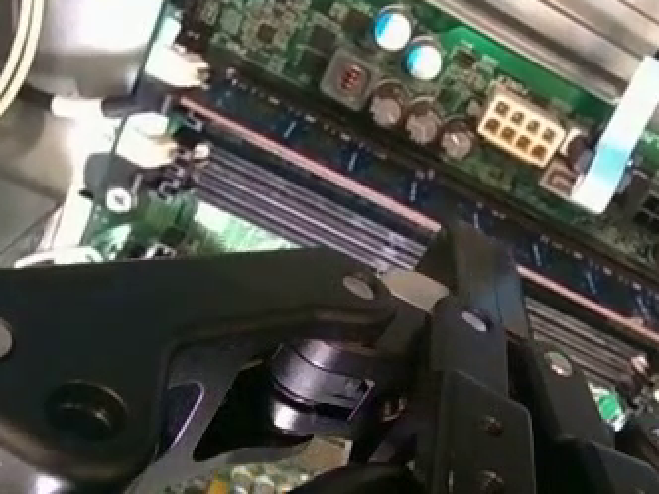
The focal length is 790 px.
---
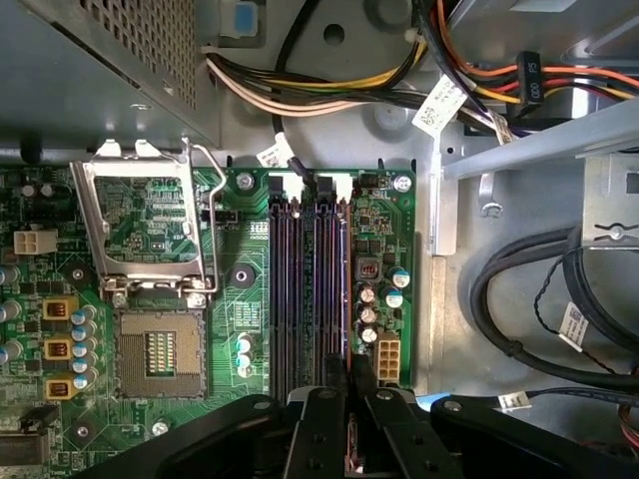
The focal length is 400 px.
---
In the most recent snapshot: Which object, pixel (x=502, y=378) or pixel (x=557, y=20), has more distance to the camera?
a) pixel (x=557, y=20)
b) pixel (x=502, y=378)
b
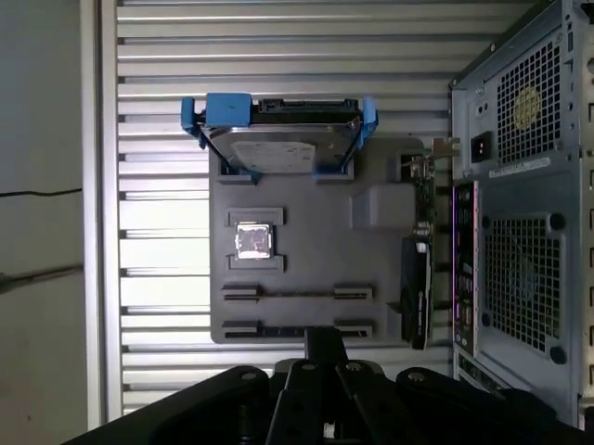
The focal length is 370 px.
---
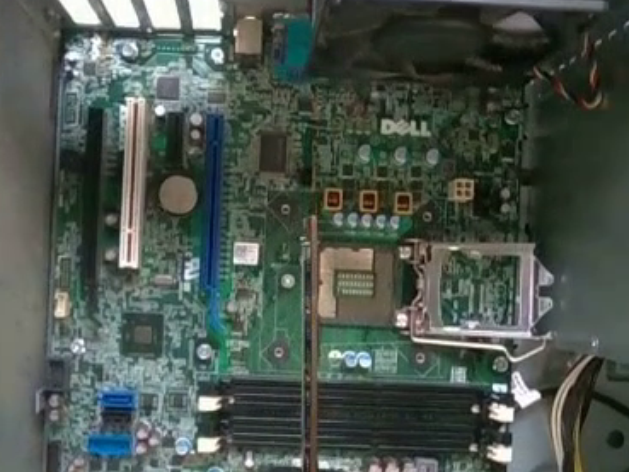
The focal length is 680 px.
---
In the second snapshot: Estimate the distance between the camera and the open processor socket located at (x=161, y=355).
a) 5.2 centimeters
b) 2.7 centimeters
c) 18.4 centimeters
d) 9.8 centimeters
c
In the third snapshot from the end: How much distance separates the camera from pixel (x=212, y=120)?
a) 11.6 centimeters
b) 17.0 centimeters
b
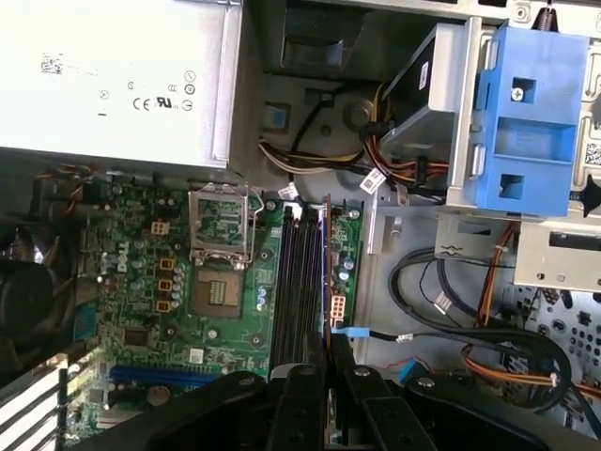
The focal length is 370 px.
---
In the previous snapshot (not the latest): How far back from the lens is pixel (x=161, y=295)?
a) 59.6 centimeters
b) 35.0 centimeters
b
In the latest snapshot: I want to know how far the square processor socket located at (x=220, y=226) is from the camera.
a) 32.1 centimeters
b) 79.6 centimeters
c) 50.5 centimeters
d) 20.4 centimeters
a
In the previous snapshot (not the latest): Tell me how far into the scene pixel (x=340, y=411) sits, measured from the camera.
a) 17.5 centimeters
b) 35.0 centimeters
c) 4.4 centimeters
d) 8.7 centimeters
b
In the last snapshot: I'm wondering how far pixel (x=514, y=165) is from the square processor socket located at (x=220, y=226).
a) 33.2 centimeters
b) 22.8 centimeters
b
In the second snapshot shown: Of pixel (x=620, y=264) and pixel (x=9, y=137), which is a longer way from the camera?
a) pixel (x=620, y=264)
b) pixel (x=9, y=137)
a
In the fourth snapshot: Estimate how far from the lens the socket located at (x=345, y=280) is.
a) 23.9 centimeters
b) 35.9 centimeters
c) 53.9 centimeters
b
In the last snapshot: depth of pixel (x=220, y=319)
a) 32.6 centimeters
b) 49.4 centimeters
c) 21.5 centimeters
a
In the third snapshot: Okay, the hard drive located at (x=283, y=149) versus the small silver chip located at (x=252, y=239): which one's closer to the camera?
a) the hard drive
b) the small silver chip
a
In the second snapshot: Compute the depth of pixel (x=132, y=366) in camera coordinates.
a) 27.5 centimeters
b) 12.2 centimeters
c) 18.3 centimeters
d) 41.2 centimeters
c
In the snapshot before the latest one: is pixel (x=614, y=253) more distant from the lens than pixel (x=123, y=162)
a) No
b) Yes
a
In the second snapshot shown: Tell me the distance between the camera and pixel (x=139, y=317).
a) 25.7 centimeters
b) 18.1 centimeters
b
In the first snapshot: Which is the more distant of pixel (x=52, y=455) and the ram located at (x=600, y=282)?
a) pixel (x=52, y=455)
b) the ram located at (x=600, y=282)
b
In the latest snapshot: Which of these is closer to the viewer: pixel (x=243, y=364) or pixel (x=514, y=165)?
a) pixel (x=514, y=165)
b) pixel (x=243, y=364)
a
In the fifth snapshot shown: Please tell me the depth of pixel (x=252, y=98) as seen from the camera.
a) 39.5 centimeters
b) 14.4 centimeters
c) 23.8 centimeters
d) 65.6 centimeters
c
